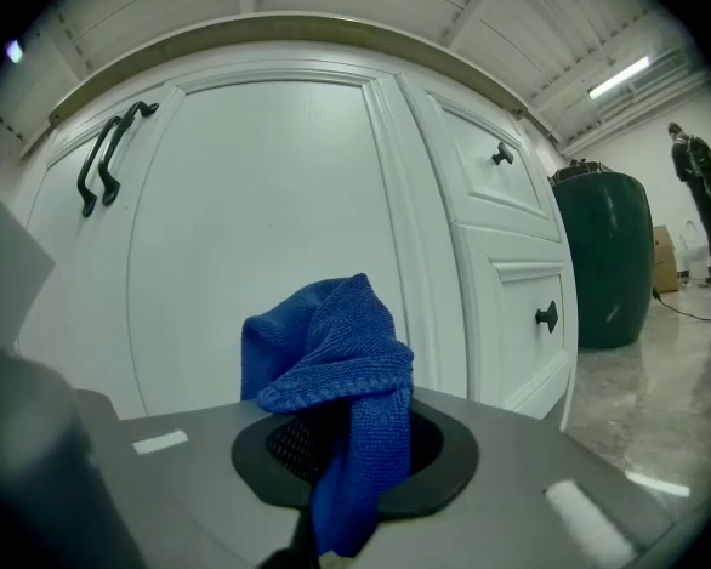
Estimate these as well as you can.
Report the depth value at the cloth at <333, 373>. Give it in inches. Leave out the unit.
2.8
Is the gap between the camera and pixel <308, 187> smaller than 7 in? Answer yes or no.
yes
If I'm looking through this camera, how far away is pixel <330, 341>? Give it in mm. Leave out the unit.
79
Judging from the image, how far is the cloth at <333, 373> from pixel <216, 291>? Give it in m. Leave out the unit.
0.079
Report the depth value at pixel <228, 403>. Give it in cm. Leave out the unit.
8.2
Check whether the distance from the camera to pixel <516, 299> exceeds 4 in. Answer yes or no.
yes
